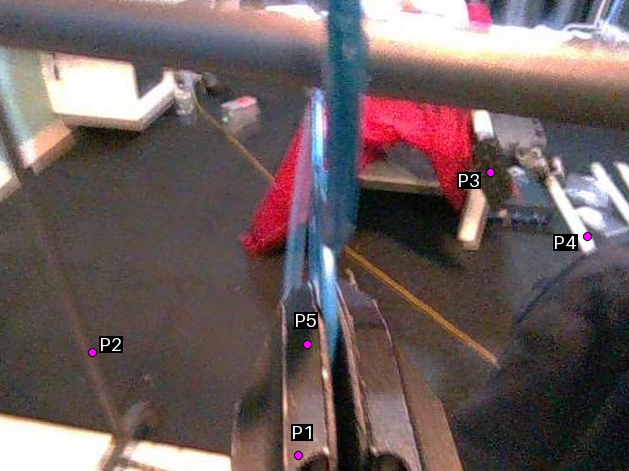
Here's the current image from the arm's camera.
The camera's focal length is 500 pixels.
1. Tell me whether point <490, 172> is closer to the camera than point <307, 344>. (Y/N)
N.
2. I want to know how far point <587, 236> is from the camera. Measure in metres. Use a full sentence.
The distance between the lens and point <587, 236> is 1.485 metres.
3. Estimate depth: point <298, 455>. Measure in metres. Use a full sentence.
As far as I can tell, point <298, 455> is 0.064 metres from the camera.
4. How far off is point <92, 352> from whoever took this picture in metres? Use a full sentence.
The z-distance from the camera to point <92, 352> is 0.690 metres.
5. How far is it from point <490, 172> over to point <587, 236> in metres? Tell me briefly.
Straight-line distance, point <490, 172> to point <587, 236>: 0.609 metres.
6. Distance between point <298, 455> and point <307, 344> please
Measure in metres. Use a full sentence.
The vector from point <298, 455> to point <307, 344> has a length of 0.019 metres.
